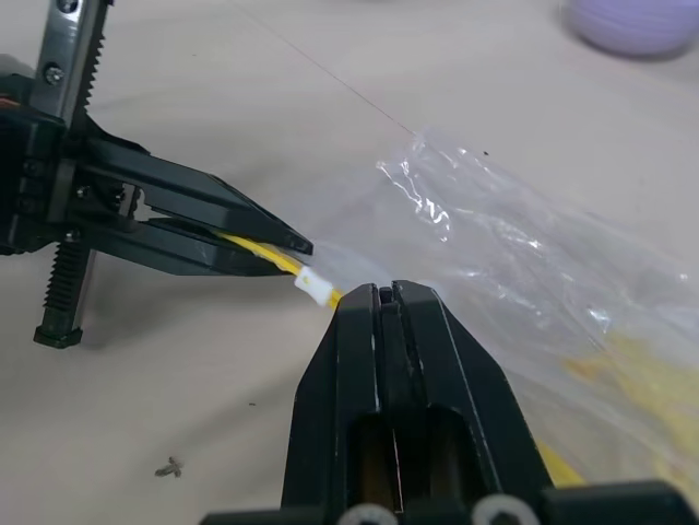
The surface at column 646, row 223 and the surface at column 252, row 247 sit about 20.6 cm from each other.
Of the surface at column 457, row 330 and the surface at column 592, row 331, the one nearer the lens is the surface at column 457, row 330.
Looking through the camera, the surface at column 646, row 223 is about 22.6 cm away.
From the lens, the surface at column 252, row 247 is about 15.0 cm away.
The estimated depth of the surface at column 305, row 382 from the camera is 6.8 cm.
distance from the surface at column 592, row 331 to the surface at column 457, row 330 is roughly 13.6 cm
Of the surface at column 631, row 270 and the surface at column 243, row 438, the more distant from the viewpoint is the surface at column 631, row 270.
